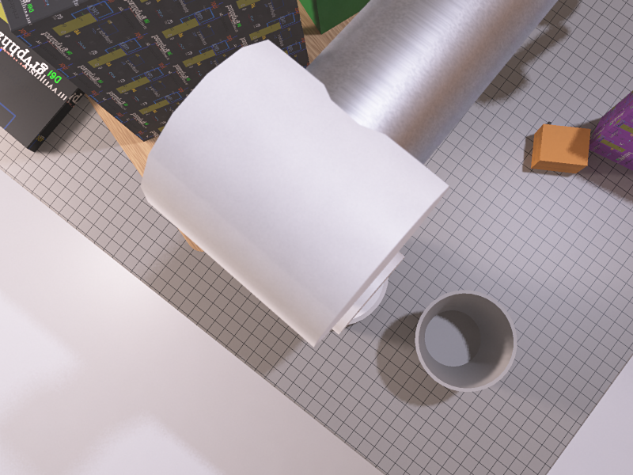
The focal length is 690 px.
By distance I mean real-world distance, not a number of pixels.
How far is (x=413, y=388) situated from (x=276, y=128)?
0.52 m

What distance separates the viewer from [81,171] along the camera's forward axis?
73.8cm

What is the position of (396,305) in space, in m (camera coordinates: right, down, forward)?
(0.081, 0.068, 0.699)

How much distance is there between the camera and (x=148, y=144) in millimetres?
736

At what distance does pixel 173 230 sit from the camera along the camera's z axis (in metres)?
0.72

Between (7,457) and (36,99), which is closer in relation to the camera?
(36,99)

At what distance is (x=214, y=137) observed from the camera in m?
0.22

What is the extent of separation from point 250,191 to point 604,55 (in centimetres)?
61.6

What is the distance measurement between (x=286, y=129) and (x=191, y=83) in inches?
17.64

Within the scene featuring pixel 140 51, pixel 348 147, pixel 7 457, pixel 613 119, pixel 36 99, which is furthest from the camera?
pixel 7 457

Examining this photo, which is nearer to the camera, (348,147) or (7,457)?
(348,147)

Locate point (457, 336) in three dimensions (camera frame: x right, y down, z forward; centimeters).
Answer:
(14.0, 9.8, 68.8)

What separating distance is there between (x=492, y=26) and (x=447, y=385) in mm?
399

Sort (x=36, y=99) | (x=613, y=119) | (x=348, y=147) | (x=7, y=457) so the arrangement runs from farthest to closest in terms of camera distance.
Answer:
(x=7, y=457) > (x=36, y=99) > (x=613, y=119) > (x=348, y=147)

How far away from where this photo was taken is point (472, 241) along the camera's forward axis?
2.303ft

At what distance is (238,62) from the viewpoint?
0.745 ft

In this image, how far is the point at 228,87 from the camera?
222 mm

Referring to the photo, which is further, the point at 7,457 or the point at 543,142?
the point at 7,457

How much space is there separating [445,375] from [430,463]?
106 millimetres

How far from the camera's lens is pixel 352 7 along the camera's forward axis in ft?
2.36

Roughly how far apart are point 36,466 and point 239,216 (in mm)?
1363

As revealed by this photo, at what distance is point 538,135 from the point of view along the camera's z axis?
69.1 centimetres

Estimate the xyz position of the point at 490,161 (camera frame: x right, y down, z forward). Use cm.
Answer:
(17.8, -7.7, 71.1)
